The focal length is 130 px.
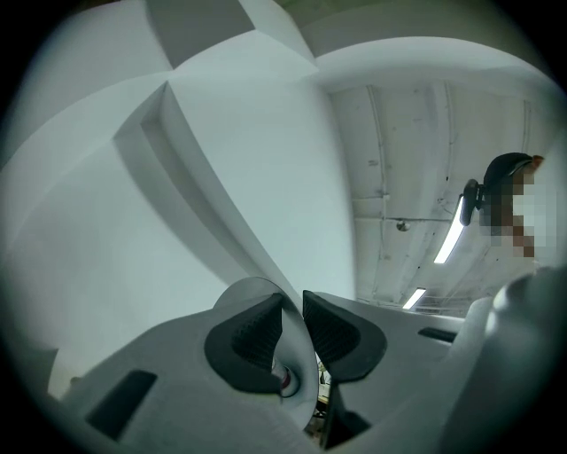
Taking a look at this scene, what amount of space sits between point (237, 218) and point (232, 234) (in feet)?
0.444

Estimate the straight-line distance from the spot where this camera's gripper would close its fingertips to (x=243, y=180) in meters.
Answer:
0.332

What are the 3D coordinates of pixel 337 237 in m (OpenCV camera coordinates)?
(0.438, 0.087, 1.116)

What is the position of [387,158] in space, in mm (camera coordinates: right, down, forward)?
(1076, -735, 1133)

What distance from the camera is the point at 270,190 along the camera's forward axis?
17.45 inches

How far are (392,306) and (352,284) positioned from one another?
2.308 meters

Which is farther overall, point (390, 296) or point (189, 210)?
point (390, 296)

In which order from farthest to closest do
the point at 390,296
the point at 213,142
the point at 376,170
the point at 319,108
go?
the point at 390,296
the point at 376,170
the point at 319,108
the point at 213,142

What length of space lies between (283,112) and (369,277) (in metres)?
3.159

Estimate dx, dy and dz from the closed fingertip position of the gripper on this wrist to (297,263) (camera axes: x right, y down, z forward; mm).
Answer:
(41, 115, 490)

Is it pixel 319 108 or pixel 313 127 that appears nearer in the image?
pixel 313 127

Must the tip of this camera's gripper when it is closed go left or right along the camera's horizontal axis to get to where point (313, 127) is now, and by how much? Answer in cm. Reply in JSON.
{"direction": "right", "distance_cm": 15.8}

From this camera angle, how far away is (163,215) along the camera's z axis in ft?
1.024

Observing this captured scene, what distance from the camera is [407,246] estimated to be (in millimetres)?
1652

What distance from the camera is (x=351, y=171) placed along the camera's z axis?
1428mm

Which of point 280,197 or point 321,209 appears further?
point 321,209

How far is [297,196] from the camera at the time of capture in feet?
1.905

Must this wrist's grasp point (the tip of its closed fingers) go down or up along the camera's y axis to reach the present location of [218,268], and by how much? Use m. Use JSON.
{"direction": "down", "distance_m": 0.102}

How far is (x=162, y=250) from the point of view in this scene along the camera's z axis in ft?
1.015

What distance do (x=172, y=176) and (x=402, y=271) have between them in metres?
3.195

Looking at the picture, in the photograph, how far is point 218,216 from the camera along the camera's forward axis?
0.451m

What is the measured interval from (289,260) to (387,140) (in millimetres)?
1522

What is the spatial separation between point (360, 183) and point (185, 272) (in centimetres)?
178.2

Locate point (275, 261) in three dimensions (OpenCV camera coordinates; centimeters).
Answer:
(-4.2, 12.4, 47.7)

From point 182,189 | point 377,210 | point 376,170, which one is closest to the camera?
point 182,189

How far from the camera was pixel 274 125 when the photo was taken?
1.434 ft

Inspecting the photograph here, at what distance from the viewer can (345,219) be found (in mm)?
1355
